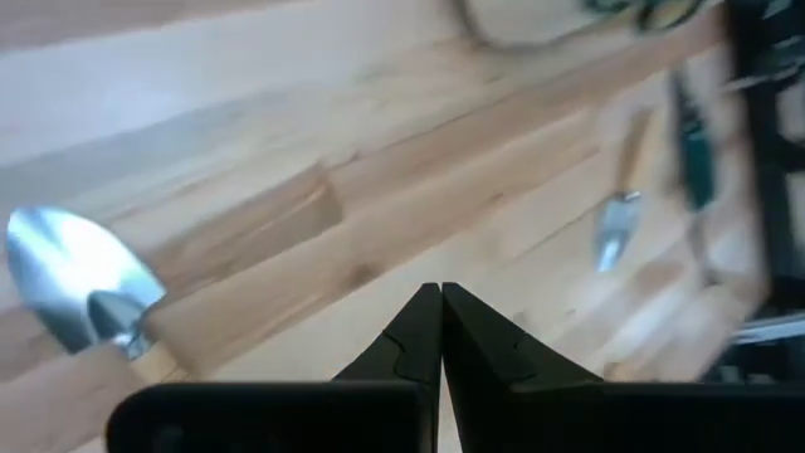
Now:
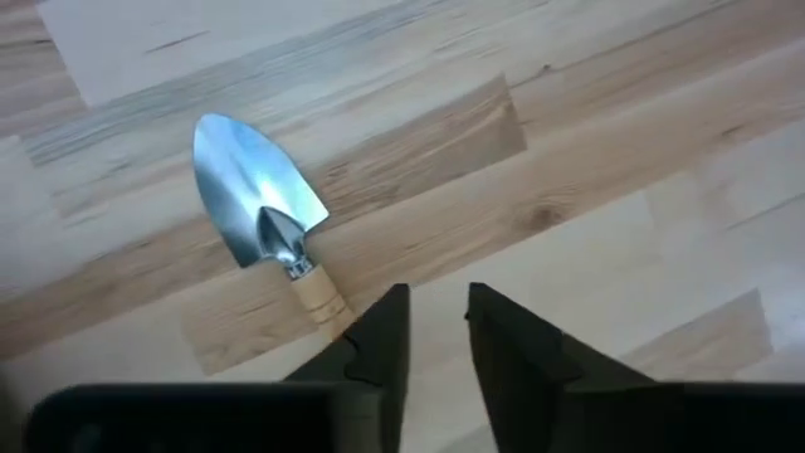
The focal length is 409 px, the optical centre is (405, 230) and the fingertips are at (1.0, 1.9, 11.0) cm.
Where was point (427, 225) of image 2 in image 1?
[262, 292]
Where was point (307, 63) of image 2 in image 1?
[138, 155]
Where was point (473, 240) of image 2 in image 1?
[305, 300]
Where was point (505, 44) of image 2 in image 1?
[322, 135]
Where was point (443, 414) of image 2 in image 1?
out of view
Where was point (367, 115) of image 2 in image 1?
[200, 199]
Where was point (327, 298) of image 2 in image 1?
[167, 373]
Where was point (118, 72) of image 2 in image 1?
out of view
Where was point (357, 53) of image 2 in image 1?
[188, 145]
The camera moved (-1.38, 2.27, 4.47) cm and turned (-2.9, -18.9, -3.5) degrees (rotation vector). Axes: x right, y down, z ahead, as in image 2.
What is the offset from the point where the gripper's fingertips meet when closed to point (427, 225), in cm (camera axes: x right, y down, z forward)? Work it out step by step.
In image 1: (262, 292)
Lens distortion: small
Corrected for the turn = (262, 292) rotated by (2.9, 18.9, 3.5) degrees = (400, 264)
Parallax in y = 264 - 225 = 39 px
Pixels from centre = 264 - 230 = 34 px
Depth = (focal length × move down - pixels from centre × move ahead) / parallax = (409 × 2.27 - 34 × 4.47) / 39 = (928.43 - 151.98) / 39 = 776.45 / 39 = 19.9 cm
Right of the camera = (x - centre x) × depth / focal length = (427 - 405) × 19.9 / 409 = 1.1 cm
Down from the camera = (y - centre y) × depth / focal length = (225 - 230) × 19.9 / 409 = -0.2 cm
Offset = (right, down, depth) - fingertips = (1.1, -0.2, 19.9) - (1.0, 1.9, 11.0) = (0.1, -2.1, 8.9) cm
Between the fingers? no
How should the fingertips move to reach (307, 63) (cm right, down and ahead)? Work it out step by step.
In image 1: (138, 155)
Lens distortion: small
Corrected for the turn = (138, 155) rotated by (2.9, 18.9, 3.5) degrees = (304, 135)
Parallax in y = 135 - 63 = 72 px
Pixels from centre = 135 - 230 = -95 px
Depth = (focal length × move down - pixels from centre × move ahead) / parallax = (409 × 2.27 - (-95) × 4.47) / 72 = (928.43 - (-424.65)) / 72 = 1353.08 / 72 = 18.8 cm
Right of the camera = (x - centre x) × depth / focal length = (307 - 405) × 18.8 / 409 = -4.5 cm
Down from the camera = (y - centre y) × depth / focal length = (63 - 230) × 18.8 / 409 = -7.7 cm
Offset = (right, down, depth) - fingertips = (-4.5, -7.7, 18.8) - (1.0, 1.9, 11.0) = (-5.5, -9.6, 7.8) cm
Between the fingers? no
